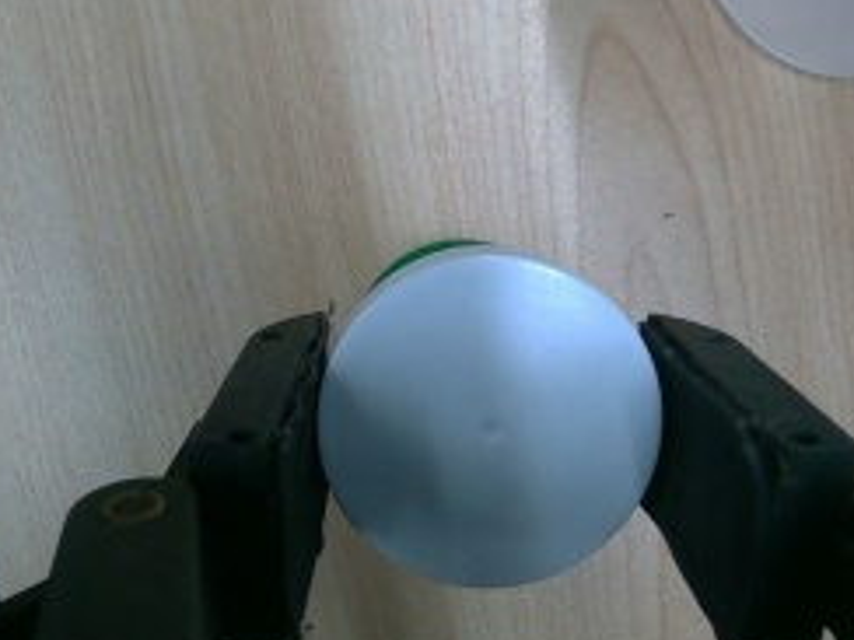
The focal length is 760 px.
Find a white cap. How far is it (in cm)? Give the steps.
Pixel: (484, 431)
Edges: (336, 343), (640, 495)
Span in the image = √((640 − 336)² + (495 − 343)²) = 340 px
Real span ≈ 3.9 cm
Depth = focal length × real span / span in the image = 760 × 3.9 / 340 = 8.7 cm
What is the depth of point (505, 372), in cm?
8.3
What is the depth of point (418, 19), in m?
0.132
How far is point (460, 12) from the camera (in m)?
0.132
